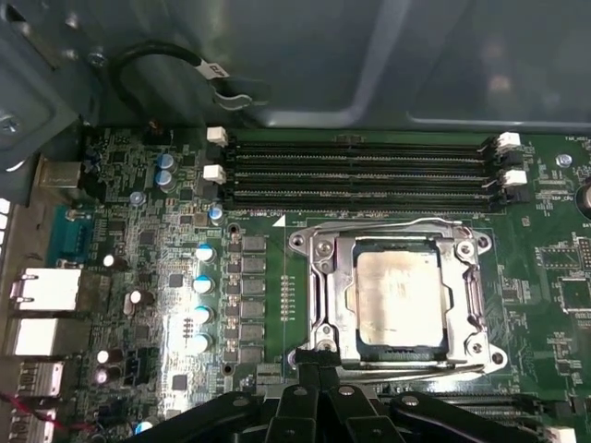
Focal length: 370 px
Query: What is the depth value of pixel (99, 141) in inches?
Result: about 8 inches
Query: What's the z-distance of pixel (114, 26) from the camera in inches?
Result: about 5 inches
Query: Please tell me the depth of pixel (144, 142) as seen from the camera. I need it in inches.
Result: about 8 inches
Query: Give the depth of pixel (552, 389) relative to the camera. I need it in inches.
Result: about 7 inches
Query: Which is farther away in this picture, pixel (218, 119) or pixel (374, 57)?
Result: pixel (218, 119)
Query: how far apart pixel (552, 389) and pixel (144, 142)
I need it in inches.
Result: about 9 inches
